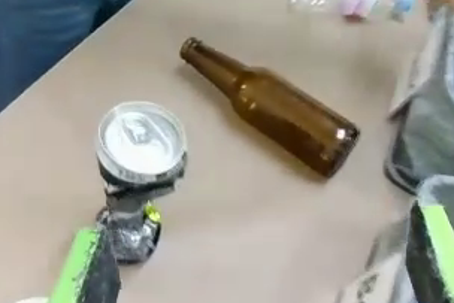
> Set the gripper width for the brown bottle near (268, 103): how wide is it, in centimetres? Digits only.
5.0
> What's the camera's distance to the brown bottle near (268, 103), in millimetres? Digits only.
485
